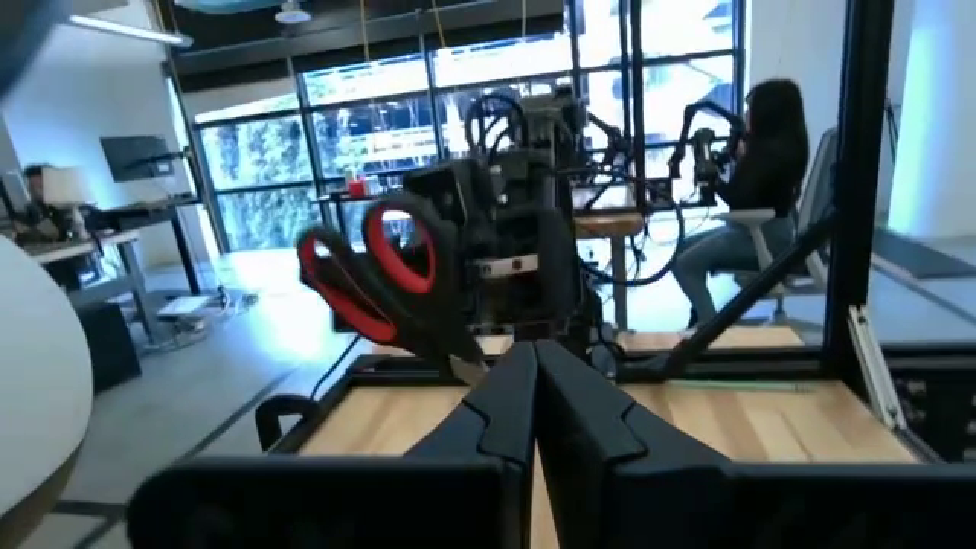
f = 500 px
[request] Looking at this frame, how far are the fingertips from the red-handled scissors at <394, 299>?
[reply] About 15.1cm
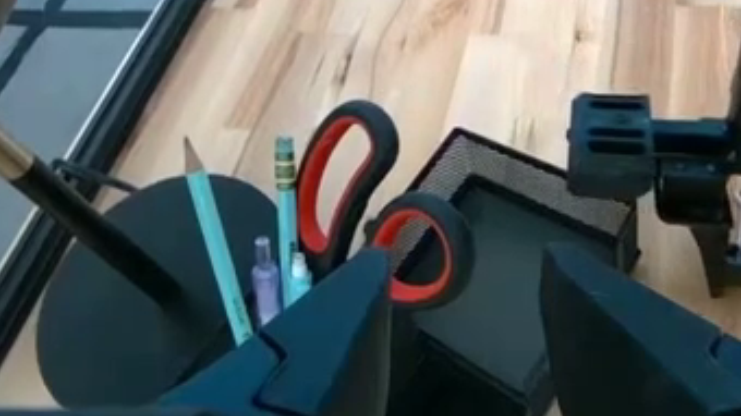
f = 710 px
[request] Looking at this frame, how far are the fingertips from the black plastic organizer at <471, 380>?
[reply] About 24.2cm
